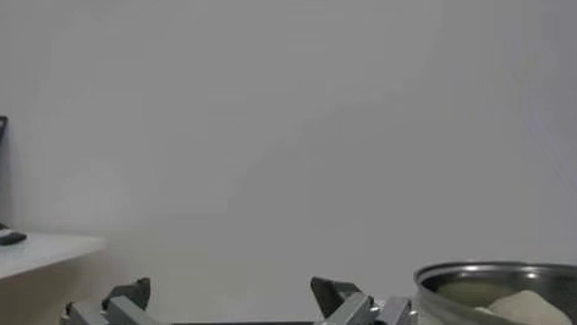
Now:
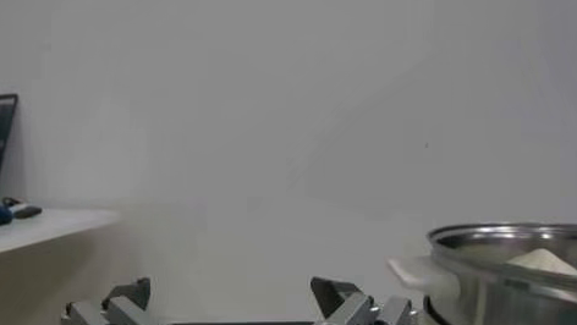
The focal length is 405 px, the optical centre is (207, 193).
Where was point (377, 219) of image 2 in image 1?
[365, 250]
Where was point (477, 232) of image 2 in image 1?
[464, 271]
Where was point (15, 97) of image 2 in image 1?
[4, 119]
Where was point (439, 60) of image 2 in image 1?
[427, 94]
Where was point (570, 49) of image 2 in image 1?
[553, 88]
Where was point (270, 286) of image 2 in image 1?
[258, 316]
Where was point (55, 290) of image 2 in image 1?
[39, 315]
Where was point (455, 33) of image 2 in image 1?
[443, 68]
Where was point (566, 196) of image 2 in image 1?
[552, 231]
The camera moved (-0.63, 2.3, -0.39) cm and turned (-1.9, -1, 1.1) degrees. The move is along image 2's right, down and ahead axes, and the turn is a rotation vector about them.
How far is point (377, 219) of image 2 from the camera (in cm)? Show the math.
Match in image 1: (365, 250)
Lens distortion: small
Corrected for the turn = (365, 250) rotated by (1.9, 1, -1.1) degrees = (373, 234)
Disparity in y = 234 - 219 = 15 px
Pixels from centre = 234 - 193 = 41 px
Depth = (focal length * move down - pixels from centre * move ahead) / disparity = (405 * 2.3 - 41 * (-0.39)) / 15 = (931.5 - (-15.99)) / 15 = 947.49 / 15 = 63.2 cm
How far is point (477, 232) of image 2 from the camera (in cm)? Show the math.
Match in image 1: (464, 271)
Lens distortion: small
Corrected for the turn = (464, 271) rotated by (1.9, 1, -1.1) degrees = (474, 253)
Disparity in y = 253 - 232 = 21 px
Pixels from centre = 253 - 193 = 60 px
Depth = (focal length * move down - pixels from centre * move ahead) / disparity = (405 * 2.3 - 60 * (-0.39)) / 21 = (931.5 - (-23.4)) / 21 = 954.9 / 21 = 45.5 cm
